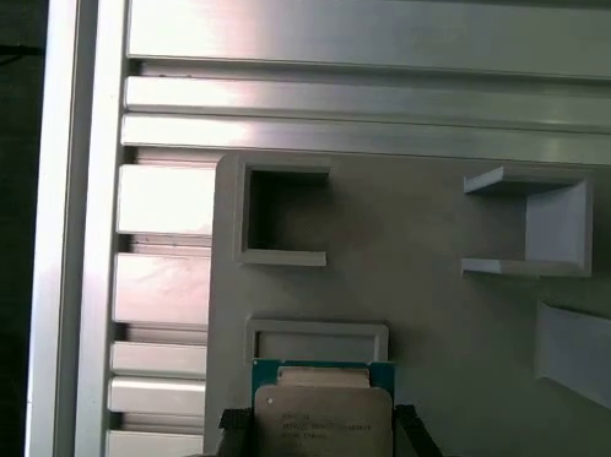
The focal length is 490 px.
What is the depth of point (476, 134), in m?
0.22
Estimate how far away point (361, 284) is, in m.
0.21
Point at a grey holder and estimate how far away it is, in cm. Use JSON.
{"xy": [557, 250], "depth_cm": 18.4}
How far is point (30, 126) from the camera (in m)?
1.08
